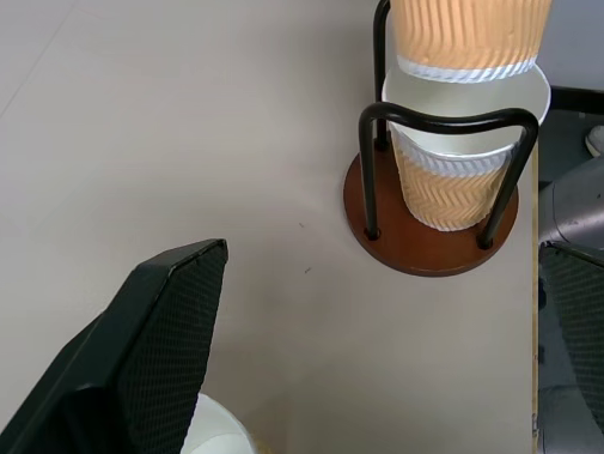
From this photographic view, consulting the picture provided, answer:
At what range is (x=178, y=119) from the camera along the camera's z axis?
35.3cm

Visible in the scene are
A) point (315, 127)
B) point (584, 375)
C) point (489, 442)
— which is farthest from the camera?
point (315, 127)

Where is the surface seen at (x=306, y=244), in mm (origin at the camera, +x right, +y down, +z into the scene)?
(3, 11, 290)

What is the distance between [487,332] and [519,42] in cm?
15.3

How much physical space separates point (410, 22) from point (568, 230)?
0.404 meters

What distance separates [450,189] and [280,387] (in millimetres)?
136

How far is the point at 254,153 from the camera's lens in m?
0.327

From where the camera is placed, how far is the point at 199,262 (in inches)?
3.51

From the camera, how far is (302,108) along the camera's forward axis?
0.338 metres

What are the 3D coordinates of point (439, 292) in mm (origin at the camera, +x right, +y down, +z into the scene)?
(78, 37, 263)

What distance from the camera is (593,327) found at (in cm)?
8.1

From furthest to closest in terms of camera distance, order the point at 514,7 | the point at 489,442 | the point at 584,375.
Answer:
the point at 489,442, the point at 514,7, the point at 584,375

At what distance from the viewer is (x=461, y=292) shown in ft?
0.857

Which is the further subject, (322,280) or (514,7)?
(322,280)

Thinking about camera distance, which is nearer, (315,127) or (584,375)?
(584,375)

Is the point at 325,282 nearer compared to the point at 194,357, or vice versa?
the point at 194,357

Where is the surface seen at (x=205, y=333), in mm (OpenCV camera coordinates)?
(-18, 20, 92)

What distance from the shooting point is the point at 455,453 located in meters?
0.226

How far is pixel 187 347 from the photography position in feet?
0.270

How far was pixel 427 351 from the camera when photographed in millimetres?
251

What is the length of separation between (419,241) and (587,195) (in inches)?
11.53

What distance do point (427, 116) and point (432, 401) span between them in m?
0.150

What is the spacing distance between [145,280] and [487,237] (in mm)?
214
